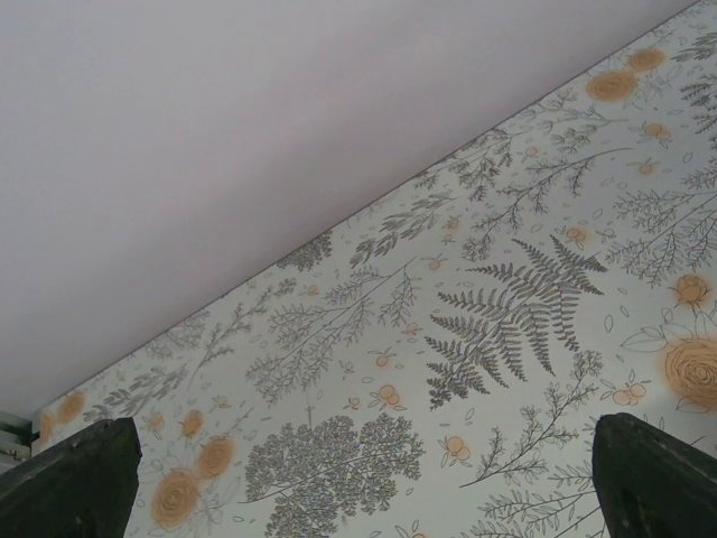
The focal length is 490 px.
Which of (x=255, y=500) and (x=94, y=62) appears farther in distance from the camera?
(x=255, y=500)

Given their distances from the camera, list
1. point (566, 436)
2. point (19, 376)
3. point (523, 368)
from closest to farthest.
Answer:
point (566, 436) < point (523, 368) < point (19, 376)

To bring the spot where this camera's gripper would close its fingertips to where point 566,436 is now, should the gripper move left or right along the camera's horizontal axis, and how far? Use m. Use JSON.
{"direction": "right", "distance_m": 0.124}

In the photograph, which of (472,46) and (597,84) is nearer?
(472,46)

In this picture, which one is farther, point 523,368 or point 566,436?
point 523,368

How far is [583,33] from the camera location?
1.420 ft

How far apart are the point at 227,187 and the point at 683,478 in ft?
1.23

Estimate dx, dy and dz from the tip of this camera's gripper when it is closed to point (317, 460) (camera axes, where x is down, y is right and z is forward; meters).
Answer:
(0.098, -0.029, 0.241)

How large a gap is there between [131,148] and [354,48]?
179 millimetres

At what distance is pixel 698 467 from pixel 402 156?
39.9 centimetres

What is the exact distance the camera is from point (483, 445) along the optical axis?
12.00 inches

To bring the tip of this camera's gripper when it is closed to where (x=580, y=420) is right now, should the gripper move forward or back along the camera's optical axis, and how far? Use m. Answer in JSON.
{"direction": "forward", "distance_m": 0.198}

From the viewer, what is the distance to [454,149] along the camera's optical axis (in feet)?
1.51

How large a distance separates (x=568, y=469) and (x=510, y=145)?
271 millimetres

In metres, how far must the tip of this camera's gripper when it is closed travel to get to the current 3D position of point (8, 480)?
0.06

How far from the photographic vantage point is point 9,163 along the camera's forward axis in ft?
1.05

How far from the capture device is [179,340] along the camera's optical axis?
1.444ft

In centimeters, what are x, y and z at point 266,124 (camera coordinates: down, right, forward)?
(-11.1, -7.2, 37.3)

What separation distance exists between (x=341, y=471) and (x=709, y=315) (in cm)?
25.5

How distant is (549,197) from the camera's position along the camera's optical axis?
0.39 meters

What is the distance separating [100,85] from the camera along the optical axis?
31.0 cm

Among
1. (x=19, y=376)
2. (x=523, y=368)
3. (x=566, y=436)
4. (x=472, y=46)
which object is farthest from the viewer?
(x=19, y=376)

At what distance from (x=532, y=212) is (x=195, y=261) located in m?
0.29

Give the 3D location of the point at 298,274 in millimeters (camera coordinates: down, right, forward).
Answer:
(5, -54, 435)

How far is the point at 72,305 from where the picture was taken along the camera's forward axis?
0.41m

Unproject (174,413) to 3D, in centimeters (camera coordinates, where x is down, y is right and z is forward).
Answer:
(11.9, -15.3, 39.9)

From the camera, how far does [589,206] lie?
14.57 inches
